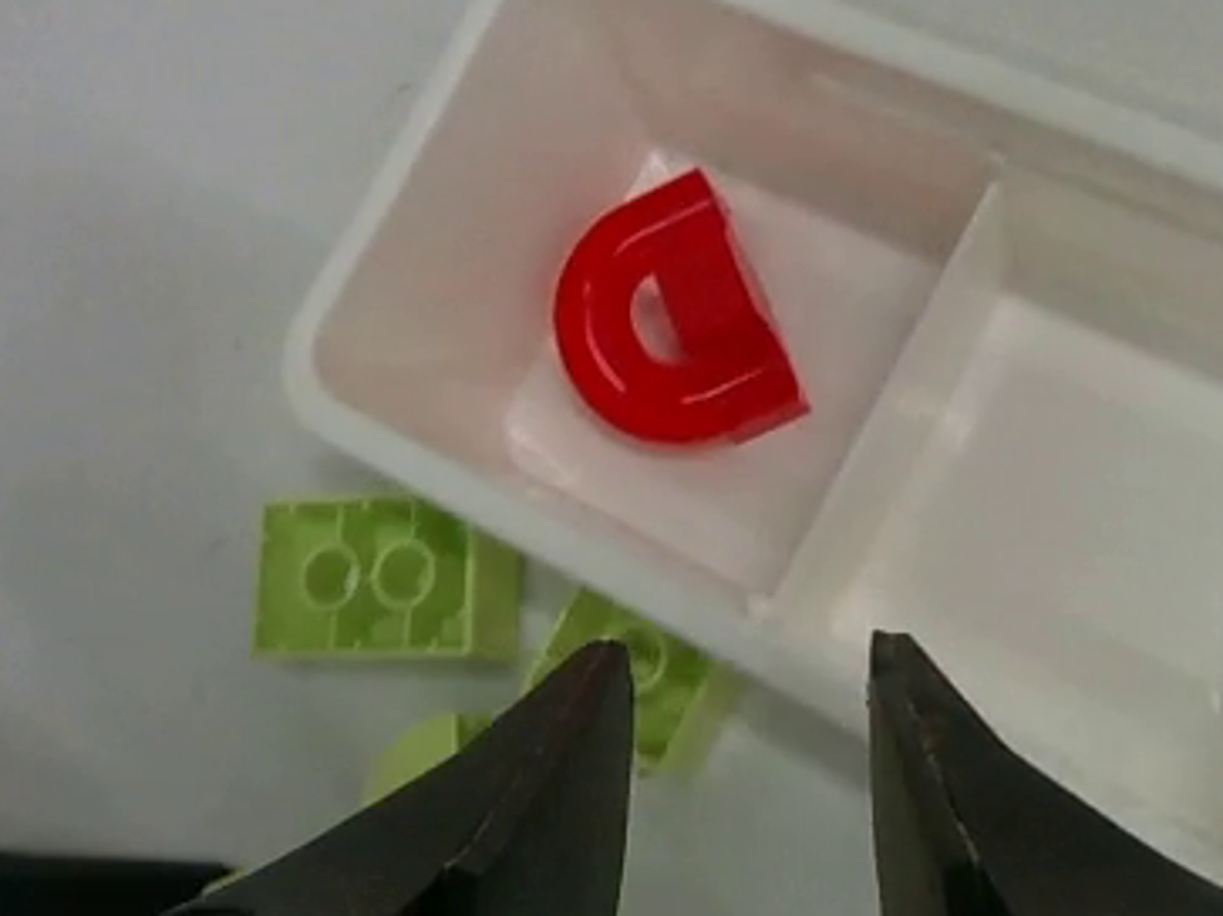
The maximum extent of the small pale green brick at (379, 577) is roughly 5.1 centimetres.
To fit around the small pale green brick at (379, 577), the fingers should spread 3.1 centimetres.
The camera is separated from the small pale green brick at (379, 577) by 25.6 centimetres.
